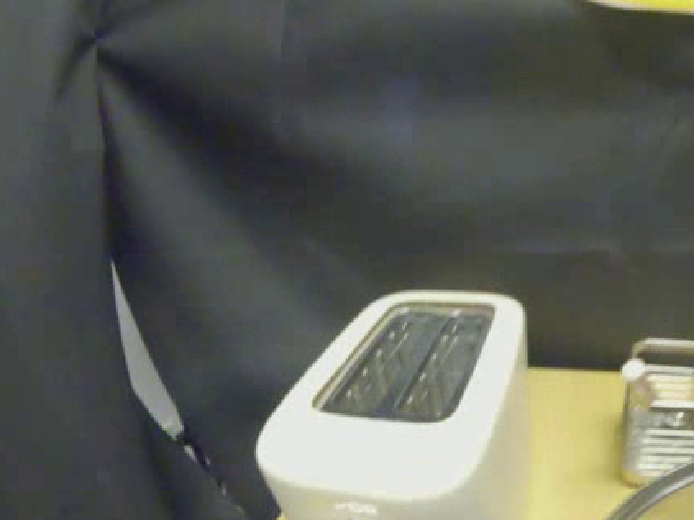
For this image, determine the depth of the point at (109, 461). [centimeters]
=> 53.6 centimeters
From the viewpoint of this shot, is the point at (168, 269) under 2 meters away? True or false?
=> true
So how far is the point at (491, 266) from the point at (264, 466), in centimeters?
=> 37.8 centimeters
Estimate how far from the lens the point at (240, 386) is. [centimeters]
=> 73.7 centimeters
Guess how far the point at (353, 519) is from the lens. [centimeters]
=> 24.1 centimeters
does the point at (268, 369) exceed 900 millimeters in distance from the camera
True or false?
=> false
